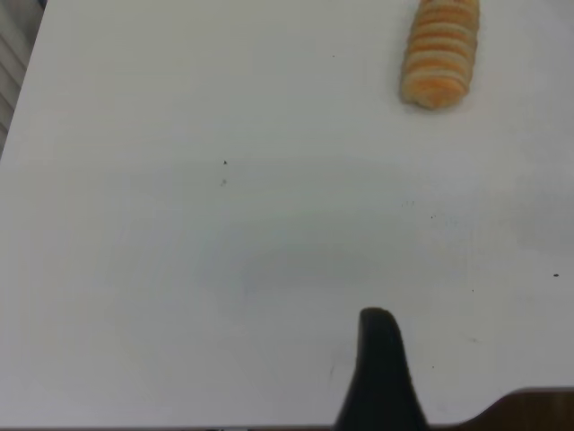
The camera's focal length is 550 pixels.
> How far does the surface at [91, 310] lie from the point of view of this shot? (in centimeters)
44.5 centimeters
> How far is the bread from me, looking through this camera? (in centimeters)
Not visible? Then just say "unknown".
51.0 centimeters
